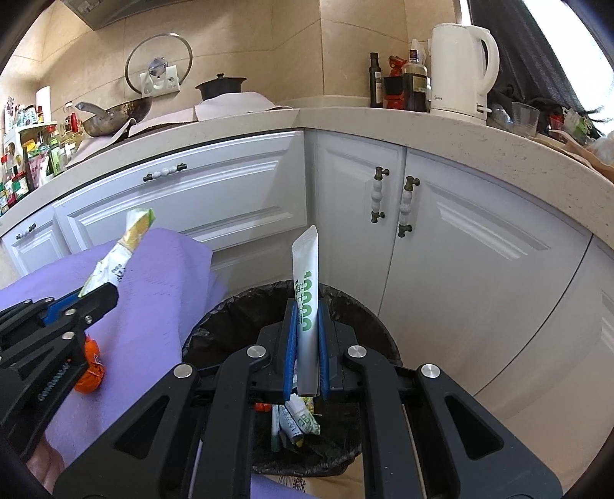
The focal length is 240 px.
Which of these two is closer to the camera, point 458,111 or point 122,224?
point 458,111

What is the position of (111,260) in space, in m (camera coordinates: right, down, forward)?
(-0.138, 0.009, 0.123)

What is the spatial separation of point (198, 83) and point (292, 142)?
704mm

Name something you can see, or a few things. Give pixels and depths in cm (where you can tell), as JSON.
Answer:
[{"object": "tube", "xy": [306, 307], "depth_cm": 11.0}, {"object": "crumpled ball", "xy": [90, 369]}]

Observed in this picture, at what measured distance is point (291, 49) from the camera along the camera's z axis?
740mm

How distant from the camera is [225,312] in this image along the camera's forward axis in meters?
0.326

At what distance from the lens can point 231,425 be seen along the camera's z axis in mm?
44

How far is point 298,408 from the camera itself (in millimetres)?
289

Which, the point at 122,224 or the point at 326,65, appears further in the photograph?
the point at 326,65

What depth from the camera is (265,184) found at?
64.1 centimetres

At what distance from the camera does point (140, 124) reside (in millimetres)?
494

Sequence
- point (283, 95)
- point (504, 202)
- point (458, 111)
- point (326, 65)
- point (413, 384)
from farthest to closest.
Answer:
1. point (283, 95)
2. point (326, 65)
3. point (458, 111)
4. point (504, 202)
5. point (413, 384)

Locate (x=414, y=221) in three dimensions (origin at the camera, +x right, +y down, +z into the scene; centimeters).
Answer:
(19.5, -4.8, 40.0)

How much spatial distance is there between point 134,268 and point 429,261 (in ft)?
1.595

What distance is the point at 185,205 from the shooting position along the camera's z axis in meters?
0.561

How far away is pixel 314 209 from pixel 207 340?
1.821 feet

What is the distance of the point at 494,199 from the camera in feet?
0.784

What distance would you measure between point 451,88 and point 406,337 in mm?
589
